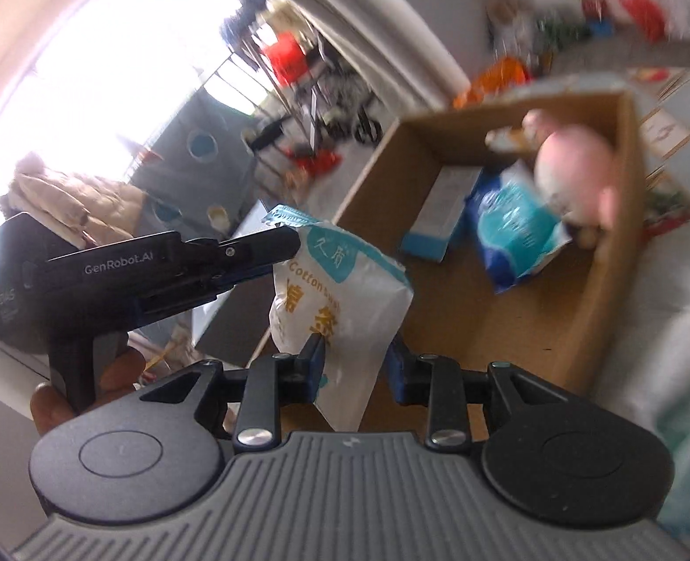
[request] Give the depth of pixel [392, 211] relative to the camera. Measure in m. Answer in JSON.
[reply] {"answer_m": 0.388}
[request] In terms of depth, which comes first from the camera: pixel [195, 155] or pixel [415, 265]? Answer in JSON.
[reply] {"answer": "pixel [415, 265]"}
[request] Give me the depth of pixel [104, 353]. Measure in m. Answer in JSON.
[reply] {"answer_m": 0.127}
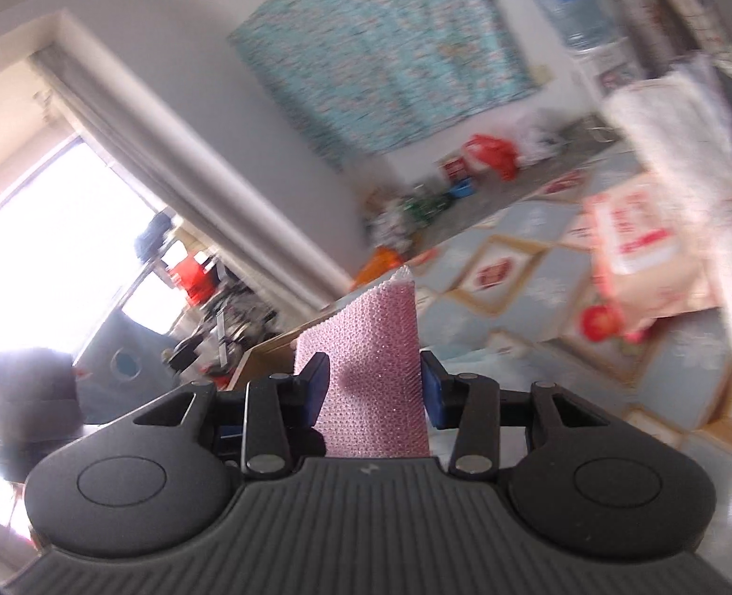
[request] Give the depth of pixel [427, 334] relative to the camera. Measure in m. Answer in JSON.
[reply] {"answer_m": 0.489}
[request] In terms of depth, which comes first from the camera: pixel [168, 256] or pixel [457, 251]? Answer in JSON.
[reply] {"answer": "pixel [457, 251]"}
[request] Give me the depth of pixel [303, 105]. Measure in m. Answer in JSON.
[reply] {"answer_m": 1.797}
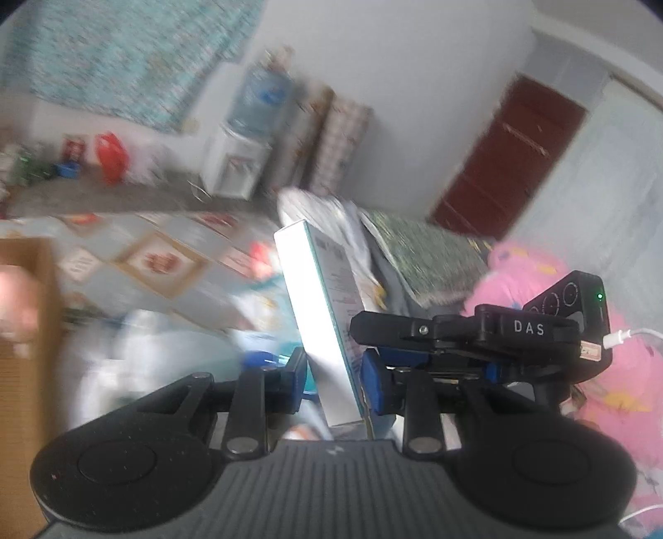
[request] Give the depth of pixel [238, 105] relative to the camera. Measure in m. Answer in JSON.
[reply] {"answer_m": 1.356}
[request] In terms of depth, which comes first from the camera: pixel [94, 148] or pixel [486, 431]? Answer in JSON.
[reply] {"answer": "pixel [486, 431]"}
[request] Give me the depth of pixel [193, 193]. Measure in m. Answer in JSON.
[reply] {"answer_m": 1.537}
